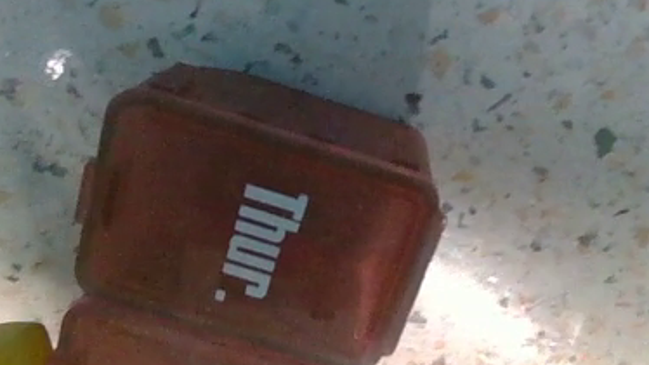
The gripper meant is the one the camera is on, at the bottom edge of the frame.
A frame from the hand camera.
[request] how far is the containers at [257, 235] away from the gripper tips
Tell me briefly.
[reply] Around 28mm to the containers at [257, 235].
